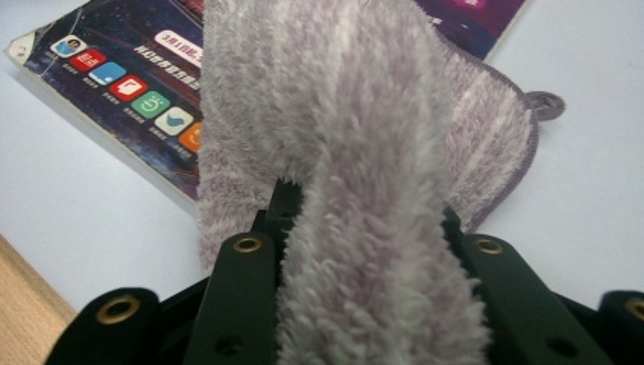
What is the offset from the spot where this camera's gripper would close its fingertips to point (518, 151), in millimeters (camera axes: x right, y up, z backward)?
(60, 17, -3)

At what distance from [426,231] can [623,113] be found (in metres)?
0.16

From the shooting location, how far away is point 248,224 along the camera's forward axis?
9.9 cm

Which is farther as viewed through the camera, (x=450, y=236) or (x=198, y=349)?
(x=450, y=236)

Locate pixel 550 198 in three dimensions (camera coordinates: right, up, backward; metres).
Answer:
(0.096, -0.007, -0.137)

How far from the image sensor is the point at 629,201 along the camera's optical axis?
13.8cm

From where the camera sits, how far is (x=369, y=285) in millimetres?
61

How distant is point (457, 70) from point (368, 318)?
107 millimetres

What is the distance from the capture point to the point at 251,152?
9.8 cm

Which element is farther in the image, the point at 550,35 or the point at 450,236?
the point at 550,35

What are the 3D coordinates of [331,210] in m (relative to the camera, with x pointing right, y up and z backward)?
(0.002, -0.006, -0.070)

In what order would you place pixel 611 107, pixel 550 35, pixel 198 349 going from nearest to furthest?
1. pixel 198 349
2. pixel 611 107
3. pixel 550 35

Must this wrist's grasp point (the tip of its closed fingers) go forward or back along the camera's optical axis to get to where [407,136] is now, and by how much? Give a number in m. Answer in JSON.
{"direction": "back", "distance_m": 0.039}

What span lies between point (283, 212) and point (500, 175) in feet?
0.25

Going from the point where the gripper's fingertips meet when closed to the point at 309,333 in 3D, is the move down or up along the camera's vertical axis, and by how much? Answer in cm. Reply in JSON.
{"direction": "down", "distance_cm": 2.0}

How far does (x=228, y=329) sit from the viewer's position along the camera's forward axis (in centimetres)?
5.2

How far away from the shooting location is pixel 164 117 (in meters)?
0.14

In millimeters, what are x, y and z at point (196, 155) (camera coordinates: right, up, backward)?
(-50, 10, -132)

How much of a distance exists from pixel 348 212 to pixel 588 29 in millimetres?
217

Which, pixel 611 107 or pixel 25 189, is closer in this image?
pixel 25 189

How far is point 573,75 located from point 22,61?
27.2cm

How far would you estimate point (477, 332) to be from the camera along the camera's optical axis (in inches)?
2.26

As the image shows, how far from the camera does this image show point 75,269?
0.383ft

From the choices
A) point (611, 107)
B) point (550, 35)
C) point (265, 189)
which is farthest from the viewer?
point (550, 35)

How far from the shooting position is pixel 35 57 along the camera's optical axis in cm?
15.3

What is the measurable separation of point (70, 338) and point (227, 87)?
0.227 feet

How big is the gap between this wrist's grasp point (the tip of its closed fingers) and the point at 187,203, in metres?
0.06
